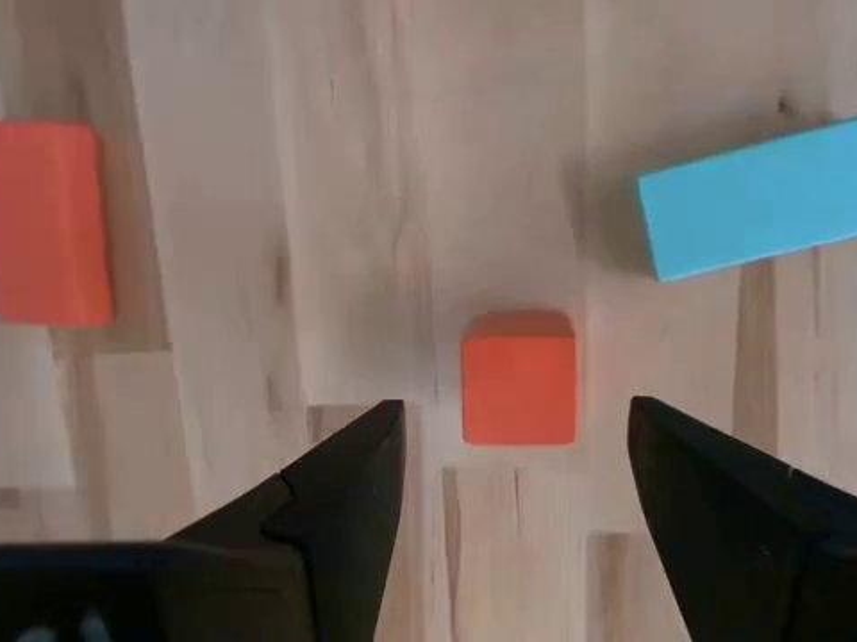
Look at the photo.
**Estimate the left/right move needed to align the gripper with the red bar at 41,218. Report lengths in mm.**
139mm to the left

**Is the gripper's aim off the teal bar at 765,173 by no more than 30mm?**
no

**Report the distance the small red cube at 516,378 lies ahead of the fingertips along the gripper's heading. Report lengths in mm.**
40mm

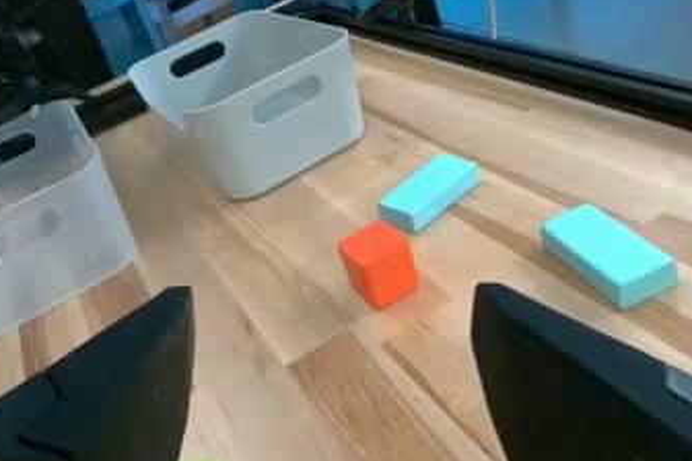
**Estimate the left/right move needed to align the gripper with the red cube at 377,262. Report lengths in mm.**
39mm to the right

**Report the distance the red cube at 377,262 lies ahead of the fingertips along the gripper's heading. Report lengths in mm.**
212mm

